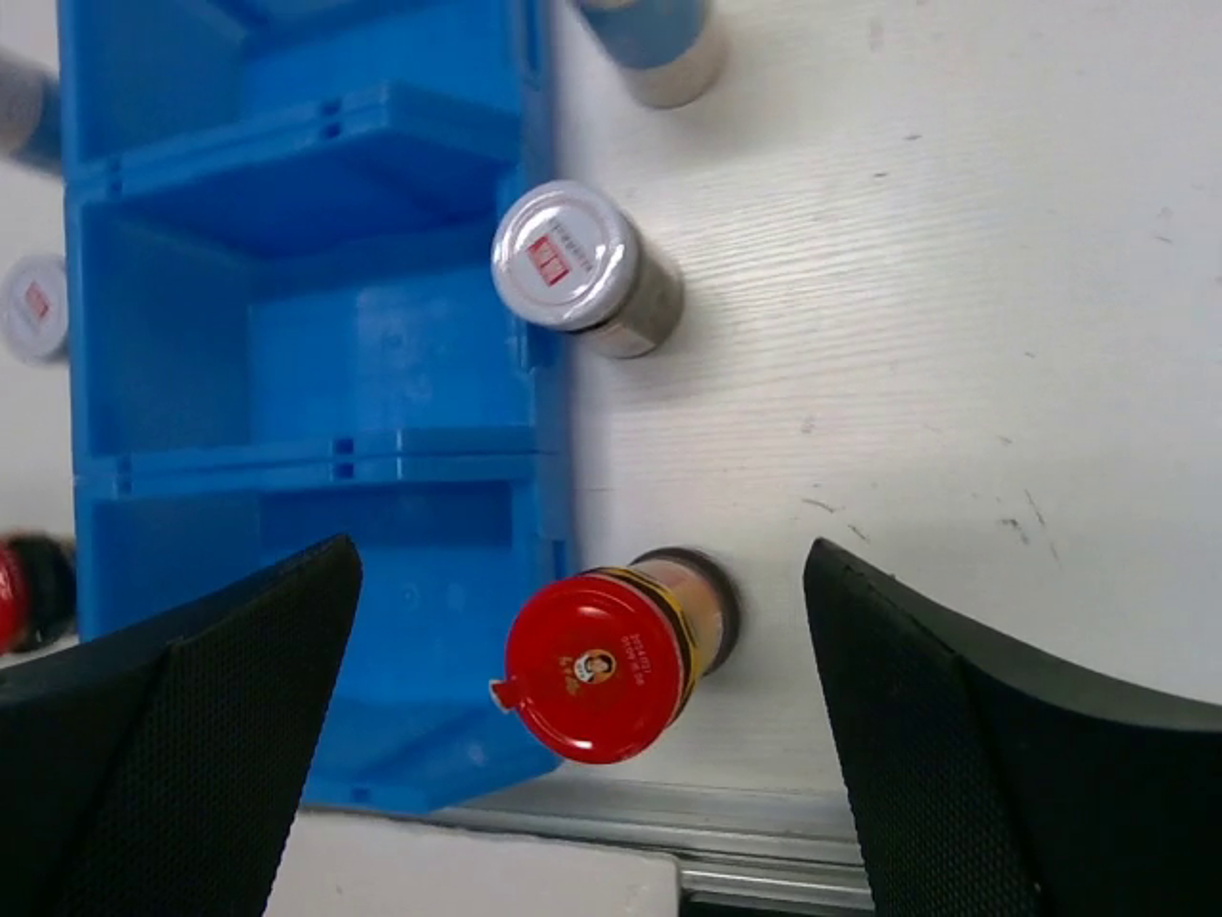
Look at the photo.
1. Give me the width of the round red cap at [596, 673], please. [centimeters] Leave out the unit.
6.4
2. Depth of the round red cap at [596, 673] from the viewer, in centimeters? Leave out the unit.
25.9
